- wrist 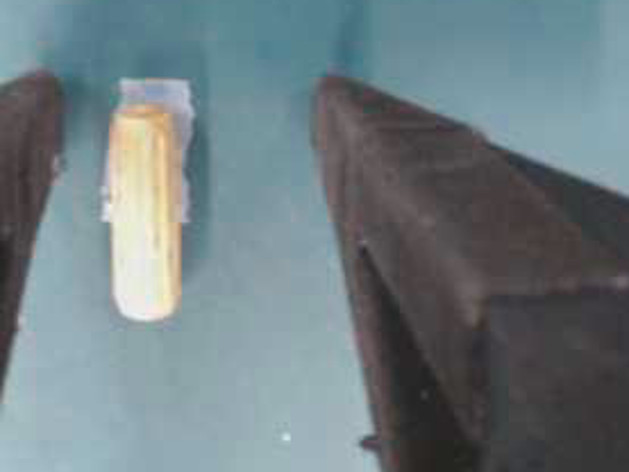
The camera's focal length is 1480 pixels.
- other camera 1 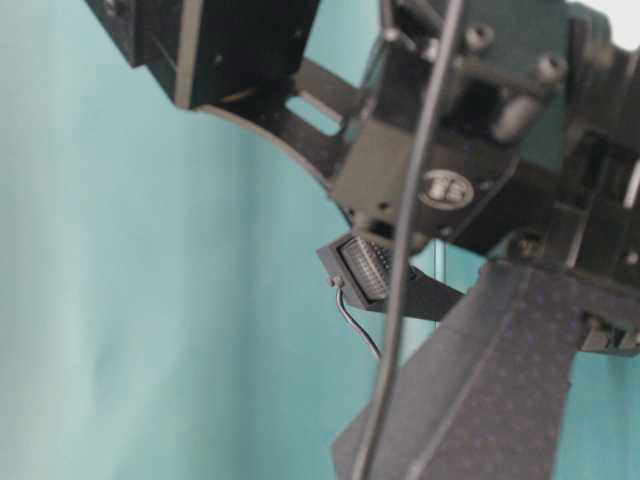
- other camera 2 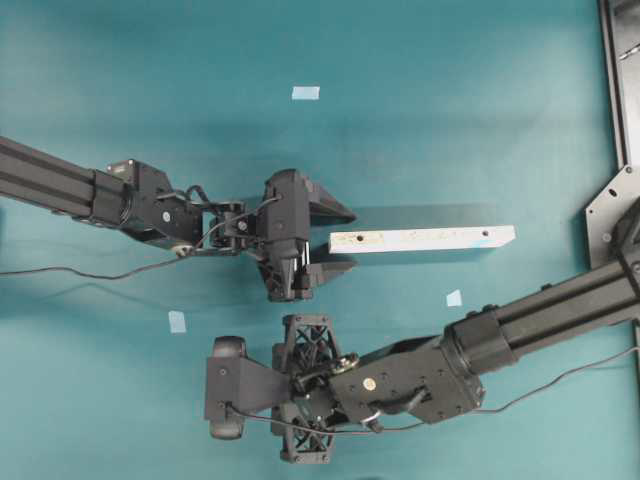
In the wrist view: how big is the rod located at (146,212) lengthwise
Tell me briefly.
Roughly 2.6 cm.

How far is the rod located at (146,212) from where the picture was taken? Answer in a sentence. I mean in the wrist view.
It's roughly 17.6 cm from the lens.

